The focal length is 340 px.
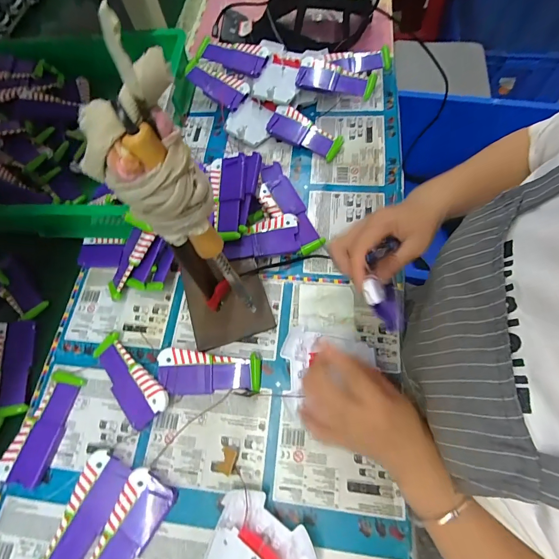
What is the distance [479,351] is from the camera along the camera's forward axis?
25.3 cm

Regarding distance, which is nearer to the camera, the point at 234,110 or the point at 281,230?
the point at 281,230

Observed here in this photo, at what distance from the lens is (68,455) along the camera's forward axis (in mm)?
392

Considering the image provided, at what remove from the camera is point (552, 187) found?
24.9cm

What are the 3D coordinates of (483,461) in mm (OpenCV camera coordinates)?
(135, 121, 234)

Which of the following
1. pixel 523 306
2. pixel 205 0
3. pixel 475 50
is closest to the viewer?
pixel 523 306

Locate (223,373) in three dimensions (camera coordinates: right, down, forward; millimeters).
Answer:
(-66, 110, 408)

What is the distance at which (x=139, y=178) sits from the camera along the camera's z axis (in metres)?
0.194

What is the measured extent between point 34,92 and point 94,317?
1.333ft

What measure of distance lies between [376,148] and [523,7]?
40.63 inches

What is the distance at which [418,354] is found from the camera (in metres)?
0.318

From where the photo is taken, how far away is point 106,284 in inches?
18.57

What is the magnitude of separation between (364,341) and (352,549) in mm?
204

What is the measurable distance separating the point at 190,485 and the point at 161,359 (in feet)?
0.453

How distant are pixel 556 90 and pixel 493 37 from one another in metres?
0.362

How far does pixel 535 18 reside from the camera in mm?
1072

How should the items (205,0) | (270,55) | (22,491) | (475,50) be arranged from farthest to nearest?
(475,50)
(205,0)
(270,55)
(22,491)

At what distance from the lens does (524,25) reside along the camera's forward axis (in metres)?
1.083

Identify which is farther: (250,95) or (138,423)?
(250,95)

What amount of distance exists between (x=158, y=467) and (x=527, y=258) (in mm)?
404

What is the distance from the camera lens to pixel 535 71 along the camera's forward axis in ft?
4.034

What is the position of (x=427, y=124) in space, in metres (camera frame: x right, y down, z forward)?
(0.363, -0.382, 0.834)
